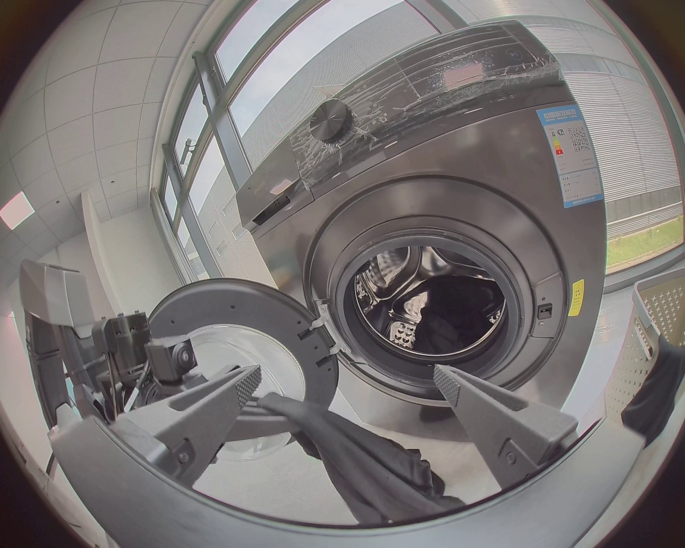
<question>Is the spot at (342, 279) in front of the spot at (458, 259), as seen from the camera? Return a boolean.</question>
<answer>True</answer>
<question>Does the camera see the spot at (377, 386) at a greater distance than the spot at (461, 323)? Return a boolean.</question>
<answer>False</answer>
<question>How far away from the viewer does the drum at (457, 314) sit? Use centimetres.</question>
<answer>50</answer>
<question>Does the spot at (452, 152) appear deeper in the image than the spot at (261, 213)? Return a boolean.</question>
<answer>False</answer>
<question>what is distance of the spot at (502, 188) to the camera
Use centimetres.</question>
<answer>15</answer>
